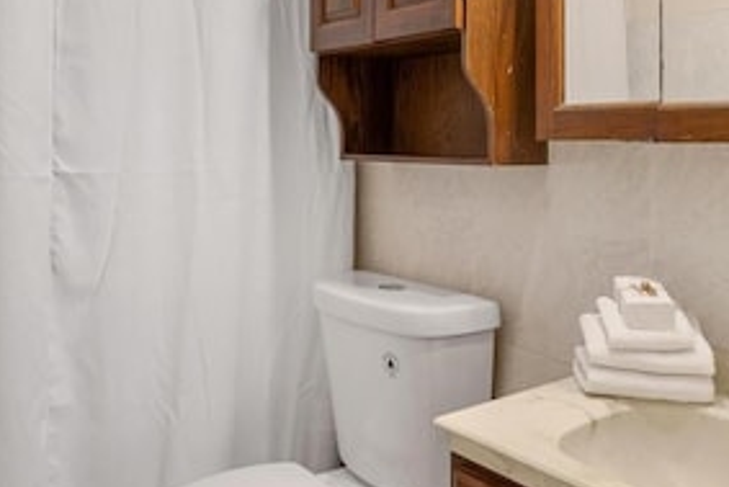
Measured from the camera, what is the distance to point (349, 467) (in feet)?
5.48

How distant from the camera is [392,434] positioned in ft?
4.98

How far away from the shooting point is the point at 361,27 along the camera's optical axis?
4.83ft

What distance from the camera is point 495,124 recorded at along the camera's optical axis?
4.19 ft

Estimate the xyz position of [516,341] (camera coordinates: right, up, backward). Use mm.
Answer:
(290, -181, -1488)

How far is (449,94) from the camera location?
1626 millimetres

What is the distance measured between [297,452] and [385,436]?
1.43ft

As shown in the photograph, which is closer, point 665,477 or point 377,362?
point 665,477

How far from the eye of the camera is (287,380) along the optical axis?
1.86 metres

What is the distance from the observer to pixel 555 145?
4.49ft

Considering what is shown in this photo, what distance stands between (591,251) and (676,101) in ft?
1.14

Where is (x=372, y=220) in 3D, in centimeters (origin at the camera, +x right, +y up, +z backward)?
(2, 6, -189)

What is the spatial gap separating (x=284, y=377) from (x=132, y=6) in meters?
0.94

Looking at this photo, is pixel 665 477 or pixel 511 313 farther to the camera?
pixel 511 313

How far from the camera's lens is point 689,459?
3.56 ft

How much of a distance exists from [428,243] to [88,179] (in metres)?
0.75

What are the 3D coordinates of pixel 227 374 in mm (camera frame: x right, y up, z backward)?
(-312, -290, -1739)

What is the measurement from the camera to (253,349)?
70.5 inches

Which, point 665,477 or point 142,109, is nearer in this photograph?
point 665,477

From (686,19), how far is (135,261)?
115 centimetres

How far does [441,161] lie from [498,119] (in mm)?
196

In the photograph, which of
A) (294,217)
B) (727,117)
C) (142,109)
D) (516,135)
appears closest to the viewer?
(727,117)

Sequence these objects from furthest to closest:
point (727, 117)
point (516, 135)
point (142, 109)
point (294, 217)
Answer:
point (294, 217), point (142, 109), point (516, 135), point (727, 117)
